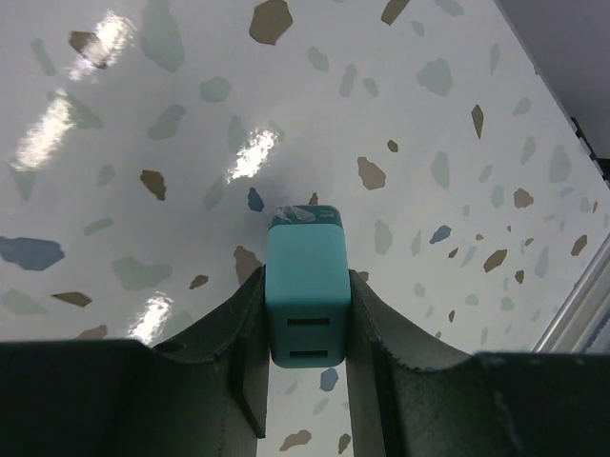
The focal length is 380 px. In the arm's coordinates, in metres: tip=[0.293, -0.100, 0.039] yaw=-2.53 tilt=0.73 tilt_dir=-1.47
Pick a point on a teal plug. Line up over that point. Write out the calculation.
Teal plug: at (305, 286)
Going straight down, the gripper lands at: (309, 279)
Error right in the picture ≈ -0.012 m
Error up in the picture ≈ 0.009 m
Picture right, in the arm's axes = (cos(yaw), sin(yaw)) = (cos(-2.53), sin(-2.53)) = (-0.819, -0.574)
Picture up, in the arm's axes = (-sin(yaw), cos(yaw)) = (0.574, -0.819)
Move = error right · picture right + error up · picture up = -0.012 · (-0.819, -0.574) + 0.009 · (0.574, -0.819) = (0.015, 0.000) m
Goal = tip + move = (0.293, -0.100) + (0.015, 0.000) = (0.308, -0.100) m
Length of the move = √(0.015² + 0.000²) = 0.015 m
Lined up before moving (within 0.02 m)? 0.015 < 0.02, so yes
